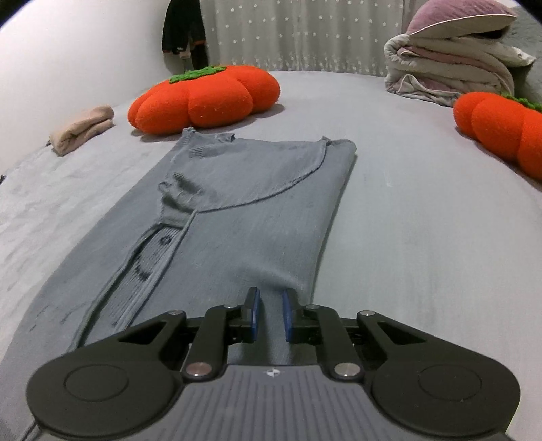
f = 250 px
I need to know: is pixel 160,294 nearer the camera than pixel 296,189 is?

yep

Is pixel 163,145 more in the foreground than pixel 363,104?

yep

How far off is pixel 394,143 from whoever took this picture?

36.9 cm

Which one is more in the foreground, pixel 454,127 or pixel 388,250?

pixel 388,250

How far are pixel 454,127 and pixel 394,143 from each other?

27.4 cm

